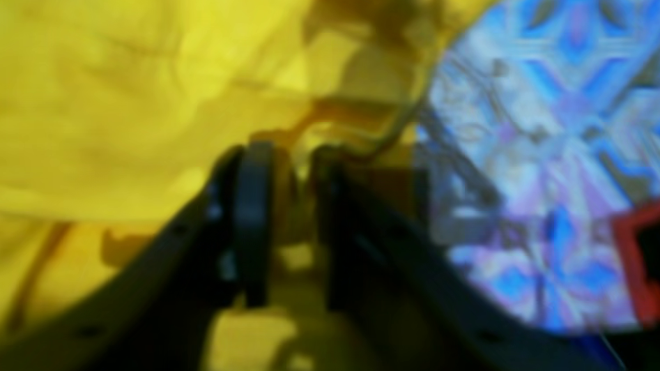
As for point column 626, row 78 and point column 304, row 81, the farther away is point column 626, row 78.
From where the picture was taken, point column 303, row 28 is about 5.3 in away.
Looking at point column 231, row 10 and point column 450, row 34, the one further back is point column 450, row 34.
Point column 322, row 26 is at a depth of 5.3 in.
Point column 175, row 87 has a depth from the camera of 5.2 in.
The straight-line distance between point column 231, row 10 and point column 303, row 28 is 1.0 in.
